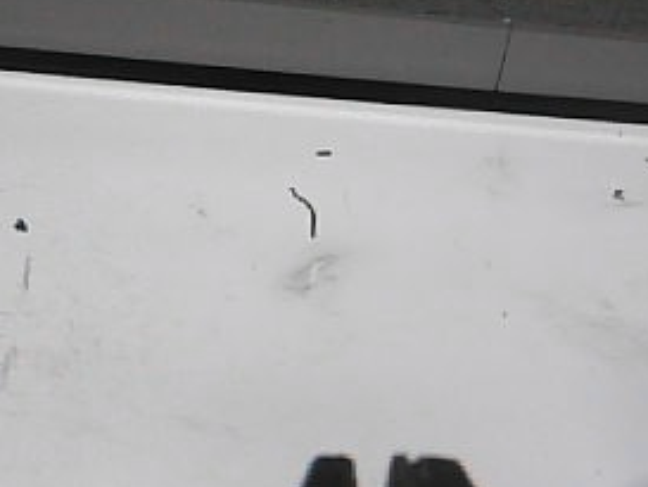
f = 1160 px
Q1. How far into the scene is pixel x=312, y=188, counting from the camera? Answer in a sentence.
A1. I'd estimate 21.8 in.

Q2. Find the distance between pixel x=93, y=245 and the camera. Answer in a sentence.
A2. It's 20.2 in away.

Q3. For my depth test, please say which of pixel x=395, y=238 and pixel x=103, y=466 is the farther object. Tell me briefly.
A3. pixel x=395, y=238

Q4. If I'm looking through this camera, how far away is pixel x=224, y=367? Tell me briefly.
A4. Somewhere near 18.5 in.

